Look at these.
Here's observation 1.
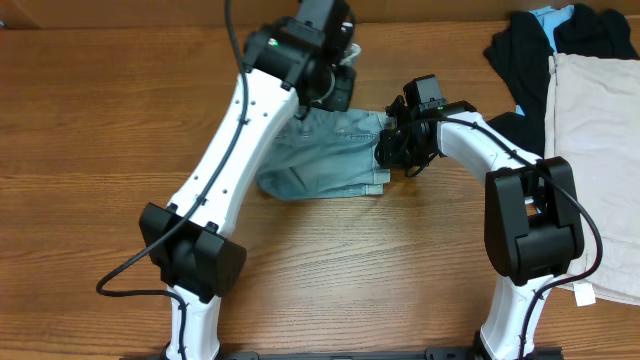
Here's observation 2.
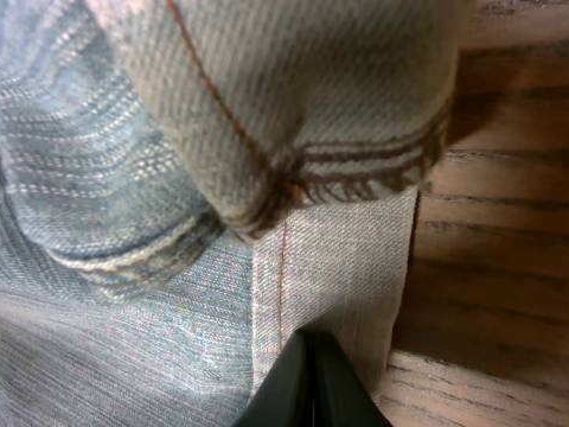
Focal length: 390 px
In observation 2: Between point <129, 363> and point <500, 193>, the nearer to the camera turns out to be point <500, 193>.
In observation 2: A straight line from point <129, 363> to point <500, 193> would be 13.6 cm long.
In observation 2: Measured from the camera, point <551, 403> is 8.2 cm away.
